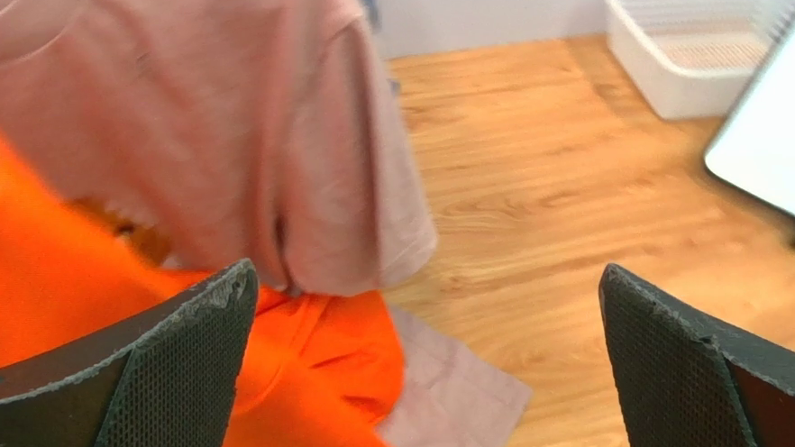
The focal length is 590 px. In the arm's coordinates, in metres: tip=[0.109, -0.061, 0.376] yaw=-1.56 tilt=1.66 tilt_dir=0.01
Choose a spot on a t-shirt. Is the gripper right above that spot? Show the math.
T-shirt: at (127, 12)
Going straight down, the gripper lands: below the image
Error right in the image ~ -0.170 m
Error up in the image ~ 0.216 m
Image right, in the arm's axes = (cos(yaw), sin(yaw)) = (cos(-1.56), sin(-1.56)) = (0.011, -1.000)
Image up, in the arm's axes = (-sin(yaw), cos(yaw)) = (1.000, 0.011)
Move = error right * image right + error up * image up = -0.170 * (0.011, -1.000) + 0.216 * (1.000, 0.011) = (0.214, 0.172) m
Target = tip + move = (0.109, -0.061) + (0.214, 0.172) = (0.323, 0.111) m
Distance to move = sqrt(0.214**2 + 0.172**2) = 0.275 m
Lined up (within 0.02 m)? 0.275 >= 0.02, so no
